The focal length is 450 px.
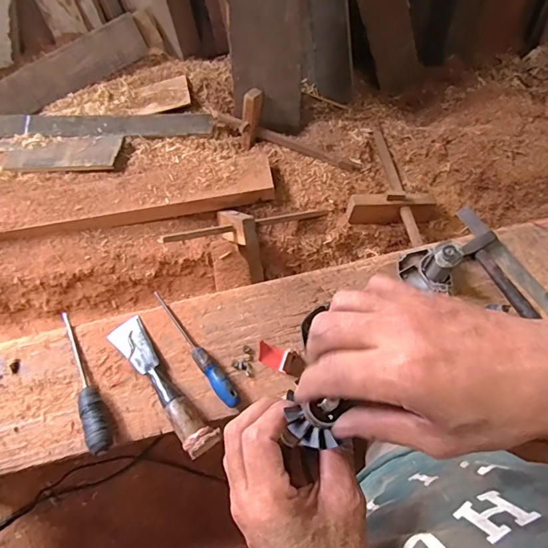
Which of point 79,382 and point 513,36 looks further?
point 513,36

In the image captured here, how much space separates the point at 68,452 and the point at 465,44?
4.555 feet

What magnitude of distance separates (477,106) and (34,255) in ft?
3.499

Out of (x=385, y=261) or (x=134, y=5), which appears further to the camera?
(x=134, y=5)

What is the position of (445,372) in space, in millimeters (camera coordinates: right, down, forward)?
(87, 50, 231)

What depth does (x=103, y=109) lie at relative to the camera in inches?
42.40

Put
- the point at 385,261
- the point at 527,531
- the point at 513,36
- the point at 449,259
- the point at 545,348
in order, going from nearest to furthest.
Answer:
the point at 545,348
the point at 527,531
the point at 449,259
the point at 385,261
the point at 513,36

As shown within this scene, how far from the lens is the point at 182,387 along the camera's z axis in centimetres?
70.8

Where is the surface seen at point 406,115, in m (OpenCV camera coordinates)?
(0.339, -0.408, 1.169)

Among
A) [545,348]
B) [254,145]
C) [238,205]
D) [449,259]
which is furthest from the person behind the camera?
[254,145]

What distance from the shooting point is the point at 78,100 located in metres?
1.089

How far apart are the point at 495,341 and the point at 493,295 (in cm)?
56.4

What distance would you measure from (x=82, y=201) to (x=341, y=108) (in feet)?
2.111

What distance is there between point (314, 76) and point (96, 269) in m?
0.674

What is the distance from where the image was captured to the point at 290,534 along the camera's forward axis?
0.915 feet

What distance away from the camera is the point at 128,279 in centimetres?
93.6

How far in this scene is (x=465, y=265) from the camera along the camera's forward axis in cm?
76.9

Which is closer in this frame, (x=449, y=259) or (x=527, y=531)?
(x=527, y=531)

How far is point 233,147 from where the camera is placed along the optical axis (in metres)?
1.035

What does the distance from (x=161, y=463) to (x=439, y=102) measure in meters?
1.273

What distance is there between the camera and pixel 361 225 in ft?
3.179

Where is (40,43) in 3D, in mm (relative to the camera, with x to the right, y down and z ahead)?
(-585, -577, 1138)

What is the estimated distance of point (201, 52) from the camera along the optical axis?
1.144m
